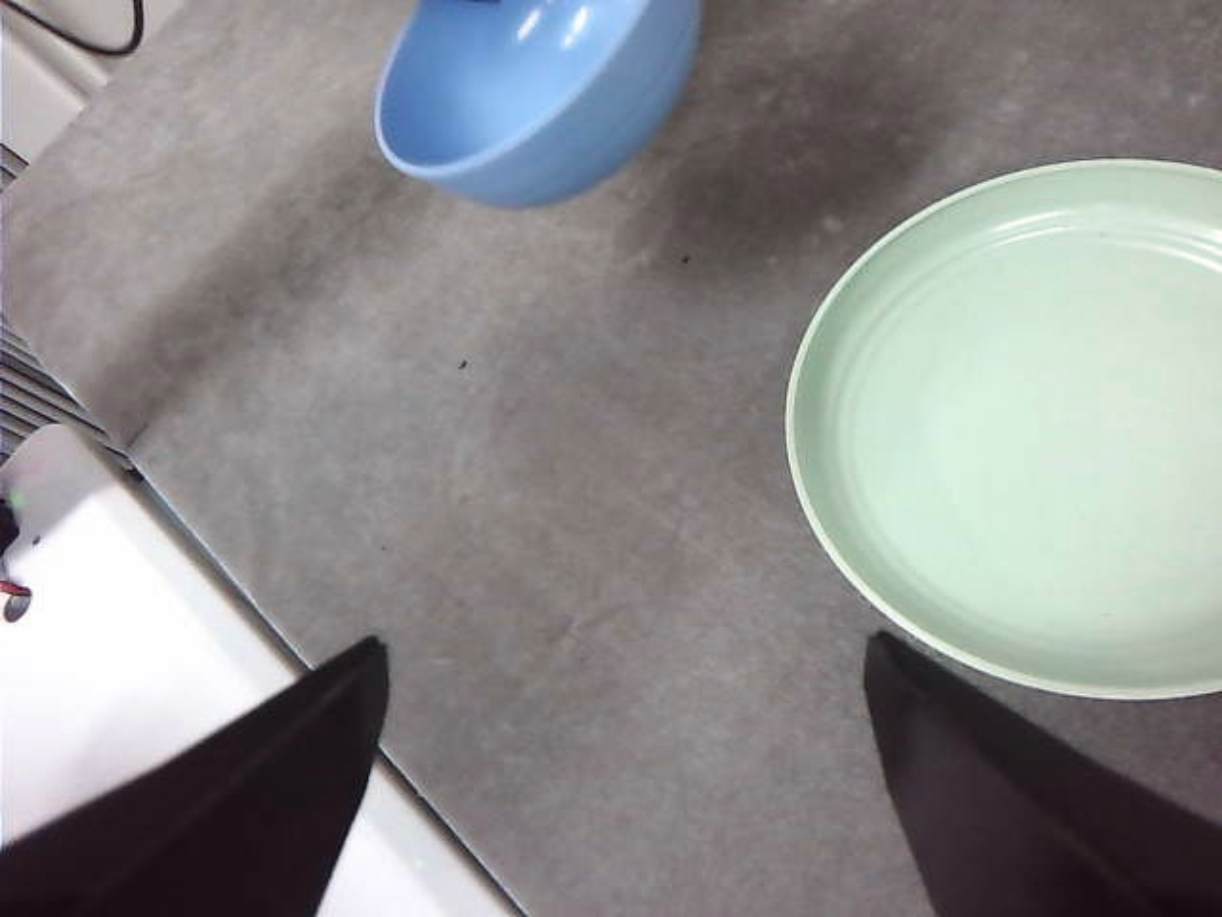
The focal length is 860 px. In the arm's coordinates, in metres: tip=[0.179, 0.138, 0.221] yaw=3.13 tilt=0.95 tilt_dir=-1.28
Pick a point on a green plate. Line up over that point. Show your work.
Green plate: at (1032, 423)
Spot straight below the gripper: (858, 829)
Error right in the picture ≈ 0.080 m
Error up in the picture ≈ 0.134 m
Picture right, in the arm's axes = (cos(yaw), sin(yaw)) = (cos(3.13), sin(3.13)) = (-1.000, 0.012)
Picture up, in the arm's axes = (-sin(yaw), cos(yaw)) = (-0.012, -1.000)
Move = error right × picture right + error up × picture up = 0.080 × (-1.000, 0.012) + 0.134 × (-0.012, -1.000) = (-0.082, -0.133) m
Target = tip + move = (0.179, 0.138) + (-0.082, -0.133) = (0.097, 0.005) m
Distance to move = √((-0.082)² + (-0.133)²) = 0.156 m
Lined up before moving (within 0.02 m)? 0.156 ≥ 0.02, so no
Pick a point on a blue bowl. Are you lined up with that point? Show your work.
Blue bowl: at (537, 86)
Spot straight below the gripper: (858, 829)
Error right in the picture ≈ -0.086 m
Error up in the picture ≈ 0.289 m
Picture right, in the arm's axes = (cos(yaw), sin(yaw)) = (cos(3.13), sin(3.13)) = (-1.000, 0.012)
Picture up, in the arm's axes = (-sin(yaw), cos(yaw)) = (-0.012, -1.000)
Move = error right × picture right + error up × picture up = -0.086 × (-1.000, 0.012) + 0.289 × (-0.012, -1.000) = (0.083, -0.290) m
Target = tip + move = (0.179, 0.138) + (0.083, -0.290) = (0.262, -0.152) m
Distance to move = √(0.083² + (-0.290)²) = 0.302 m
Lined up (within 0.02 m)? 0.302 ≥ 0.02, so no
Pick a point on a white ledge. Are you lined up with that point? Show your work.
White ledge: at (134, 709)
Spot straight below the gripper: (858, 829)
Error right in the picture ≈ -0.330 m
Error up in the picture ≈ 0.061 m
Picture right, in the arm's axes = (cos(yaw), sin(yaw)) = (cos(3.13), sin(3.13)) = (-1.000, 0.012)
Picture up, in the arm's axes = (-sin(yaw), cos(yaw)) = (-0.012, -1.000)
Move = error right × picture right + error up × picture up = -0.330 × (-1.000, 0.012) + 0.061 × (-0.012, -1.000) = (0.329, -0.065) m
Target = tip + move = (0.179, 0.138) + (0.329, -0.065) = (0.508, 0.073) m
Distance to move = √(0.329² + (-0.065)²) = 0.335 m
Lined up (within 0.02 m)? 0.335 ≥ 0.02, so no
